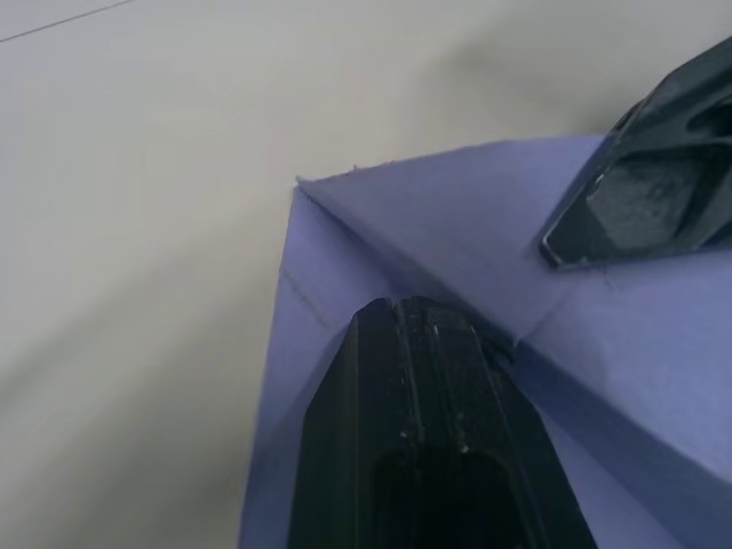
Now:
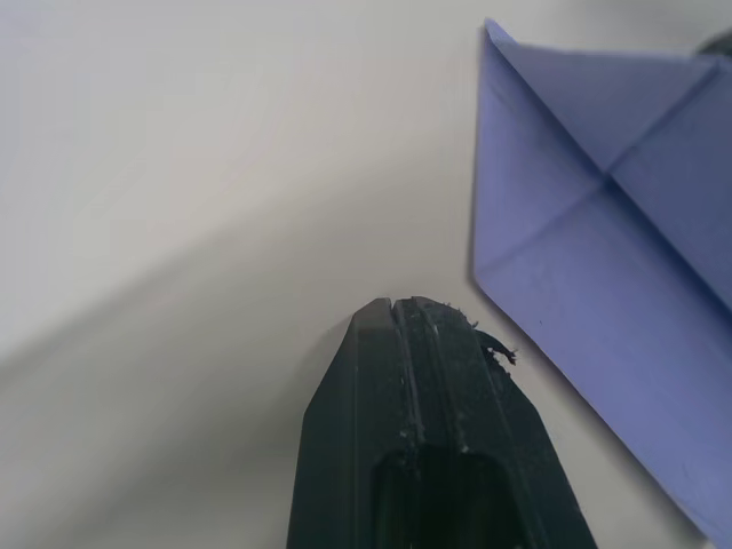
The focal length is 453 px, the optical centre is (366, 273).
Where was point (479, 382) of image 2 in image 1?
on the gripper
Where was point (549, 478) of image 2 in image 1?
on the gripper
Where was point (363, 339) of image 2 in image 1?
on the gripper
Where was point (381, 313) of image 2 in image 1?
on the gripper
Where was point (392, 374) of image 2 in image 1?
on the gripper
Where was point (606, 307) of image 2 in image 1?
hidden
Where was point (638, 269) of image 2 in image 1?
hidden
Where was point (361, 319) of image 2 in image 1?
on the gripper
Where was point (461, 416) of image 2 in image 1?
on the gripper
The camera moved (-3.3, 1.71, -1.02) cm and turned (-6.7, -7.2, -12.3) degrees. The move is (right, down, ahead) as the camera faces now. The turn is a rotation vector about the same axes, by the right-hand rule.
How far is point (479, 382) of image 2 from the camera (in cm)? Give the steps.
Match in image 1: it moves with the camera, so can't triangulate
Estimated depth ≈ 6.3 cm
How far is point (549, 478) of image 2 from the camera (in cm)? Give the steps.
Match in image 1: it moves with the camera, so can't triangulate
Estimated depth ≈ 5.6 cm
